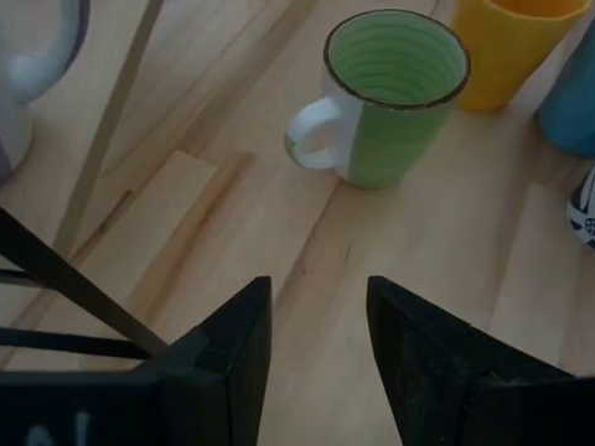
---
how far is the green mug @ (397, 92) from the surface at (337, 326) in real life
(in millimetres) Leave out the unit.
170
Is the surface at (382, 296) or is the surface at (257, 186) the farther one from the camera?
surface at (257, 186)
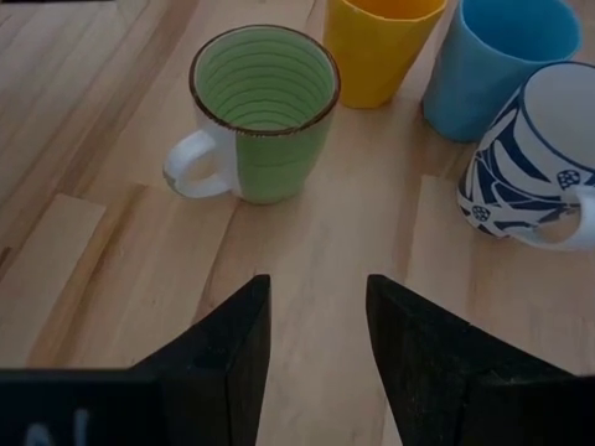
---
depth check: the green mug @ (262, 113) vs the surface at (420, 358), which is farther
green mug @ (262, 113)
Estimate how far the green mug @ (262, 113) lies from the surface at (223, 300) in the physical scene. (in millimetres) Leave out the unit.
135
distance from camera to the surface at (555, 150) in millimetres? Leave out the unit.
222
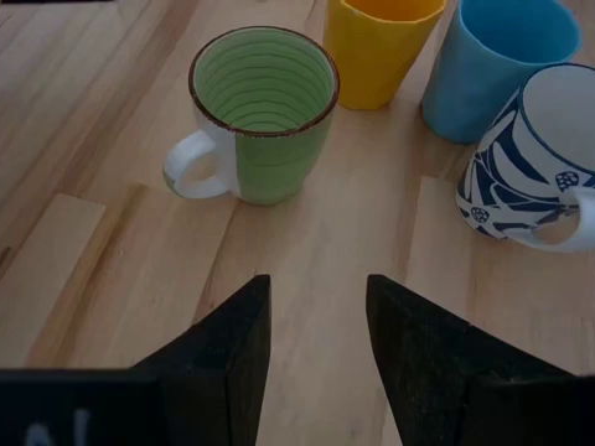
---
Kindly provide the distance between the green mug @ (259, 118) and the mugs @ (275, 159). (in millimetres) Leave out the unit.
68
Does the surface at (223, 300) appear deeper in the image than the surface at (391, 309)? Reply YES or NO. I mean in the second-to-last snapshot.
YES.
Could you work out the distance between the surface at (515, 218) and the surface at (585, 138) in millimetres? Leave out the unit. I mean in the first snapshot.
90
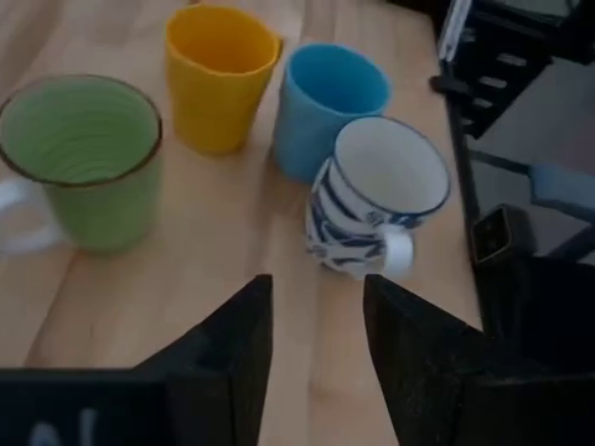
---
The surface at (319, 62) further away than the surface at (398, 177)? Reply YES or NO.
YES.
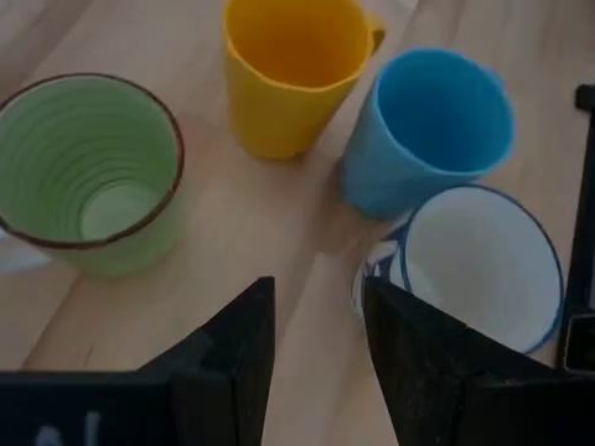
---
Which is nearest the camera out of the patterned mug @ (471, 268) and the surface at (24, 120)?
surface at (24, 120)
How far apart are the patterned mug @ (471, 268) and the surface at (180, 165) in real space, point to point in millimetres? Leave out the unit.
156
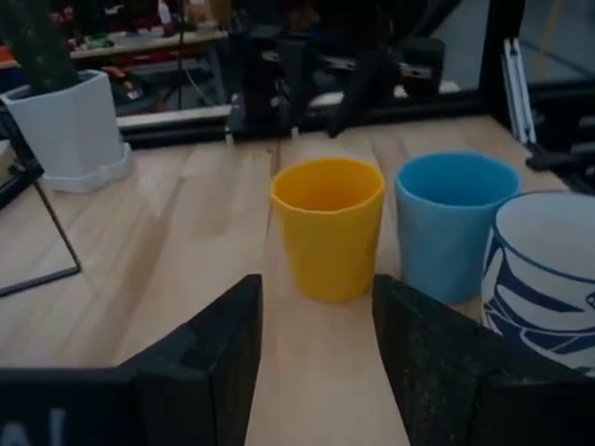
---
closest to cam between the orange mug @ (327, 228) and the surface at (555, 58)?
orange mug @ (327, 228)
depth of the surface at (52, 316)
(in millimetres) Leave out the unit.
362
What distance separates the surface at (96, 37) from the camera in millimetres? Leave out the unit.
2880
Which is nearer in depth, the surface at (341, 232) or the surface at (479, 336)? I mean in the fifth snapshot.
surface at (479, 336)
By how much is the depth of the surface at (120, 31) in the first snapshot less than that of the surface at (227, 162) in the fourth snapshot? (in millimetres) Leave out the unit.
192
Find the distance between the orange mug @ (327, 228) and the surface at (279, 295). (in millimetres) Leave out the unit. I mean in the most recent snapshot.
99
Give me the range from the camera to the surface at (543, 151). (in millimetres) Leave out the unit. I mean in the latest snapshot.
518
